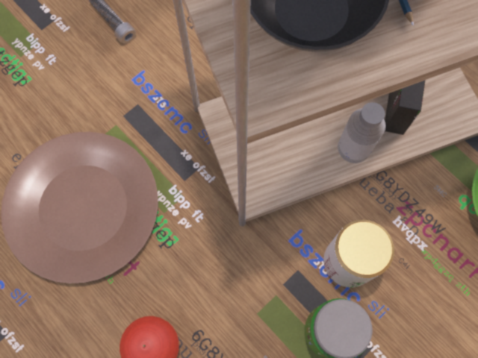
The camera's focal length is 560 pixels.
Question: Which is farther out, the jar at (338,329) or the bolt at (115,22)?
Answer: The bolt

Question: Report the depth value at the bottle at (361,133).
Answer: 733 millimetres

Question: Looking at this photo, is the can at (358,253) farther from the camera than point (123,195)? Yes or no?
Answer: No

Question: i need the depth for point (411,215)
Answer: 818 millimetres

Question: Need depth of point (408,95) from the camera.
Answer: 759 millimetres

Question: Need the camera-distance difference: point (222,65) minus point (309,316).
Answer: -227 millimetres

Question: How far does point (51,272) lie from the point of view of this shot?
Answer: 778 millimetres

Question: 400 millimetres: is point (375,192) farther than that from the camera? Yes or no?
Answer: Yes

